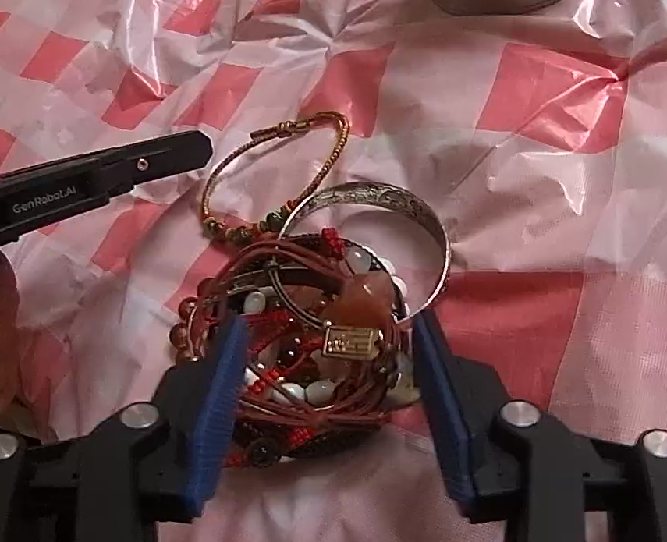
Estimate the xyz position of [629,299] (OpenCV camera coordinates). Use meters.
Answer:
(0.077, 0.010, 0.108)

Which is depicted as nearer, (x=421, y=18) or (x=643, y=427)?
(x=643, y=427)

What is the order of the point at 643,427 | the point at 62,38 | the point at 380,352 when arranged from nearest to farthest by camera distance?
the point at 643,427 < the point at 380,352 < the point at 62,38

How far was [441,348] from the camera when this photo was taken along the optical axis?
10.1 centimetres

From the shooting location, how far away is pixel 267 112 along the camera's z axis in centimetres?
25.9

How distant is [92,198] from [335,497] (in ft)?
0.409

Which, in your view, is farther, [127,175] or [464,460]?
[127,175]

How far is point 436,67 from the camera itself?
0.190m

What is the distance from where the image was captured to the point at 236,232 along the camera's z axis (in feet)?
0.691

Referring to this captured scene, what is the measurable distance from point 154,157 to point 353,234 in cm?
9.4

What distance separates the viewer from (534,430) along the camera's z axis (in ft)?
0.245

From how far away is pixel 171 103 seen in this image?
0.325m

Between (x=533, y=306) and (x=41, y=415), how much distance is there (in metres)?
0.252

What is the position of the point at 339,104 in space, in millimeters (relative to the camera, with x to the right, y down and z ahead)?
(3, -82, 226)

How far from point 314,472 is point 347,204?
4.18 inches

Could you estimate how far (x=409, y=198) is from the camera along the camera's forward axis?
17.6cm

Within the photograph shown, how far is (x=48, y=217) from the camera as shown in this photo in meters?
0.140

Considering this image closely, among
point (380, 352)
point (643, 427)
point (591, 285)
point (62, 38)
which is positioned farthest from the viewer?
point (62, 38)

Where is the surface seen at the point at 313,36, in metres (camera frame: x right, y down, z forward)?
(-0.013, -0.151, 0.284)

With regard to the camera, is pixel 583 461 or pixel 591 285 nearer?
pixel 583 461

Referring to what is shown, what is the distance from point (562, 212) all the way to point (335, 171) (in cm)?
10.3

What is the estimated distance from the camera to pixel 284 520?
0.446ft

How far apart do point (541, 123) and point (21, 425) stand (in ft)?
1.020
